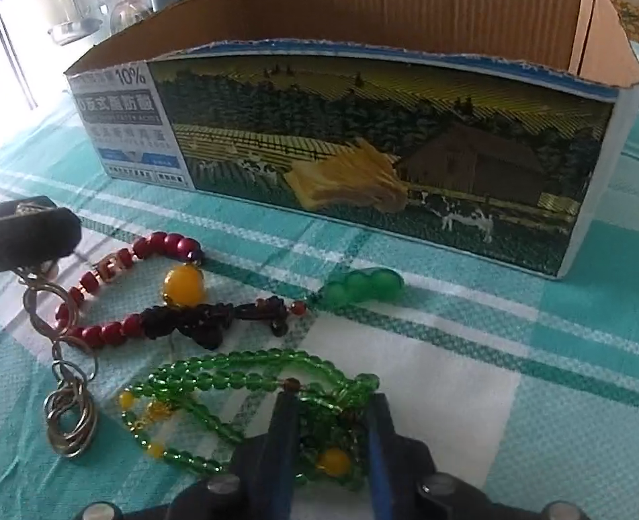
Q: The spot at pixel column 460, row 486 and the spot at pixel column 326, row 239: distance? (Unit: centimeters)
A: Approximately 12.8 cm
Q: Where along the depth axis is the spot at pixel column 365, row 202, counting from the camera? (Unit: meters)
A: Approximately 0.173 m
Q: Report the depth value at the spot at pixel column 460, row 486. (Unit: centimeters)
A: Approximately 7.1 cm
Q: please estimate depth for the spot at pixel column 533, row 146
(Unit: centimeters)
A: Approximately 11.8 cm
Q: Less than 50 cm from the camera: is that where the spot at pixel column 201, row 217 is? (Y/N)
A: Y
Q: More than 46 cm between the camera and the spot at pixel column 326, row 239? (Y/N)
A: N
